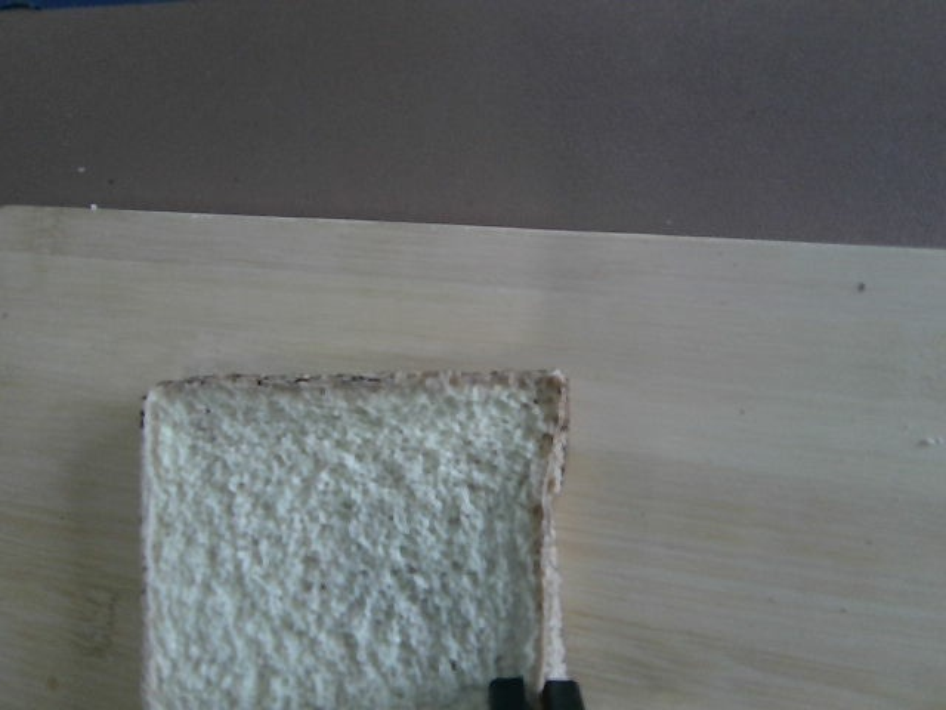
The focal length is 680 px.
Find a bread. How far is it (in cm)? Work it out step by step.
Pixel: (349, 536)
Opposite edges: (144, 540), (553, 540)
Apparent span = 553 - 144 = 409 px
Real span ≈ 9.5 cm
Depth = focal length × real span / apparent span = 680 × 9.5 / 409 = 15.8 cm
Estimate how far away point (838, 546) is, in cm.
14.8
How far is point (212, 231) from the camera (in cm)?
20.0
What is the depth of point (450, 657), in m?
0.150
